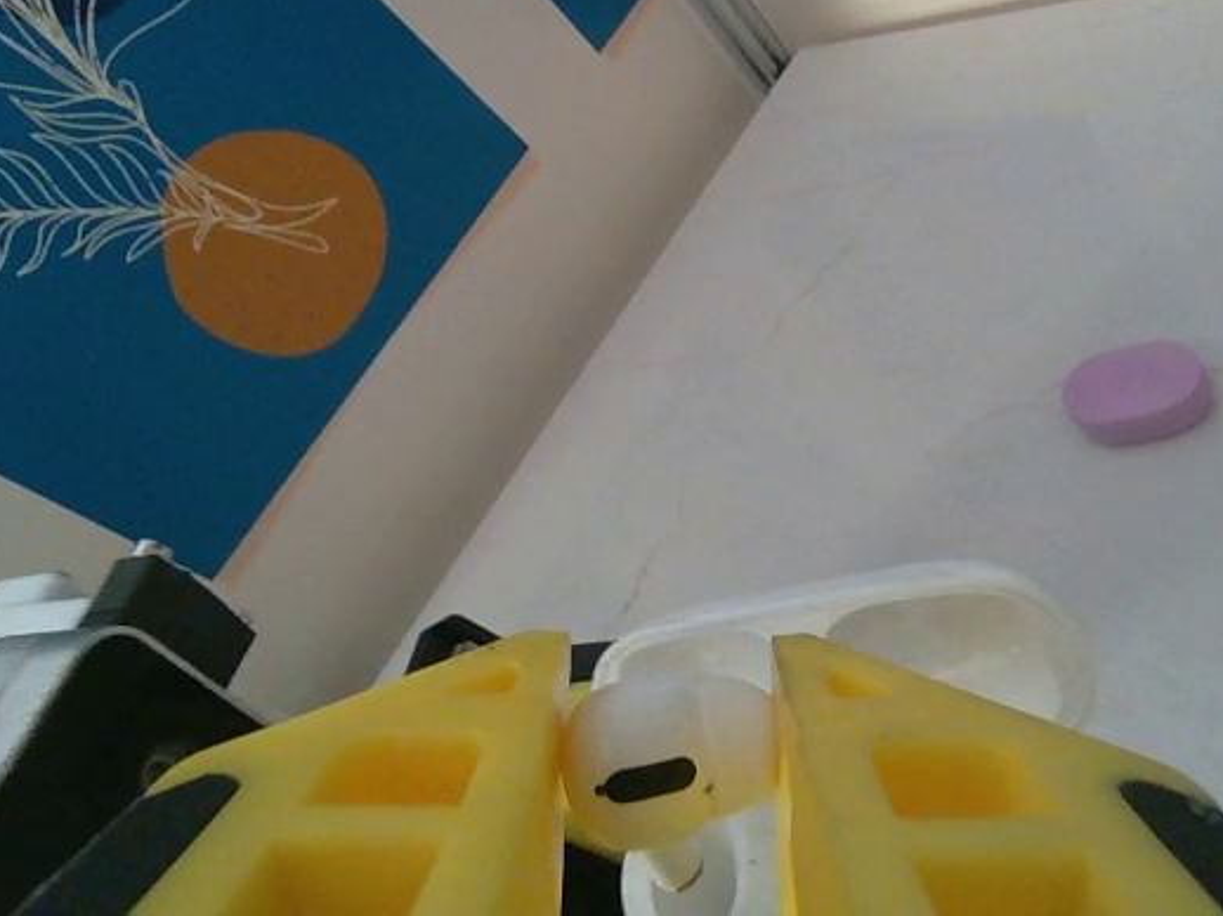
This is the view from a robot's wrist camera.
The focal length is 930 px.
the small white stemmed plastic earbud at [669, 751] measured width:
1.6 cm
